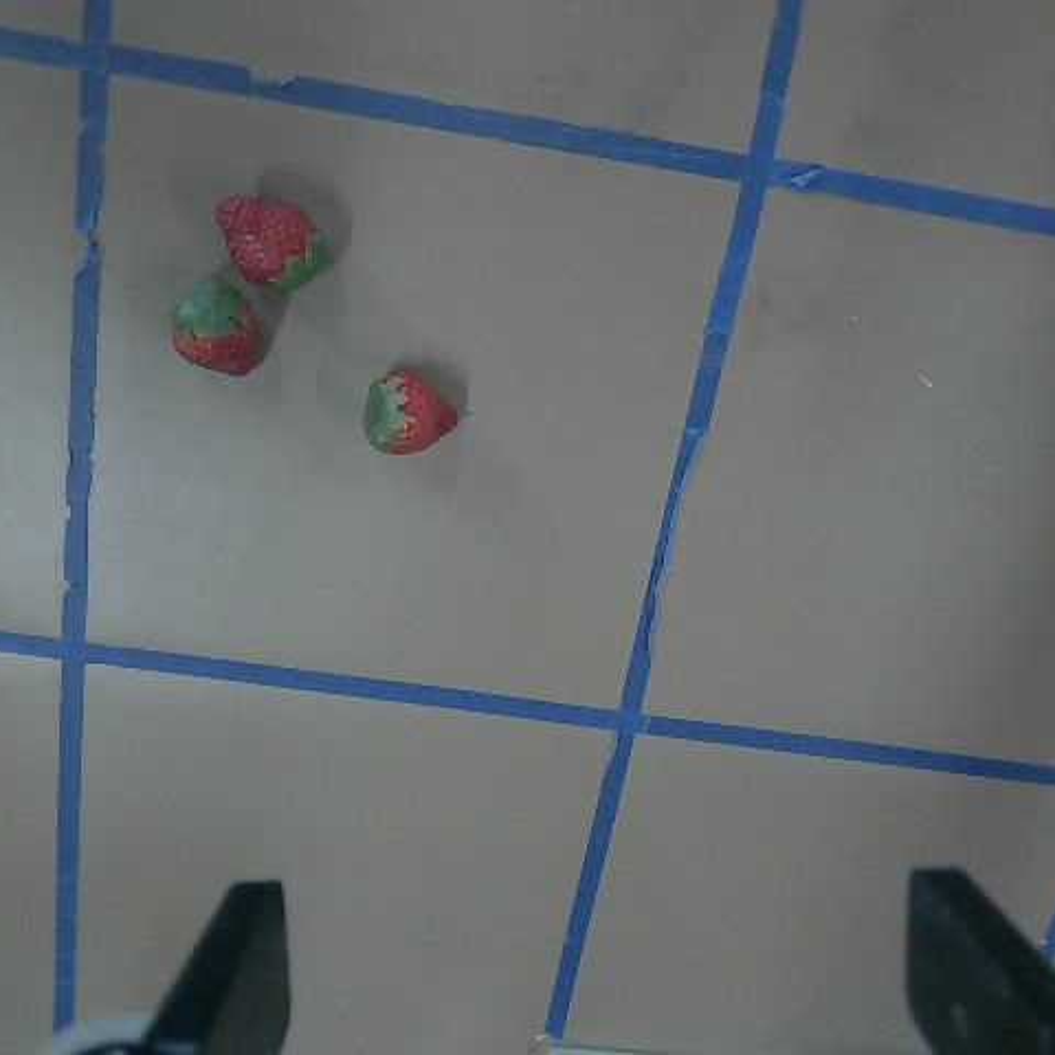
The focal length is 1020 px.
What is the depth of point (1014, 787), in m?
0.474
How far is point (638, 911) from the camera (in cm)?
49.0
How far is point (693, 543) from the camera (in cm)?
42.9
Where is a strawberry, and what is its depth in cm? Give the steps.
Location: (273, 240)
Opposite edges: (253, 199), (296, 286)
Apparent size = sqrt((296 - 253)**2 + (286 - 199)**2) = 97 px
Physical size ~ 3.2 cm
Distance = focal length * physical size / apparent size = 1020 * 3.2 / 97 = 33.6 cm
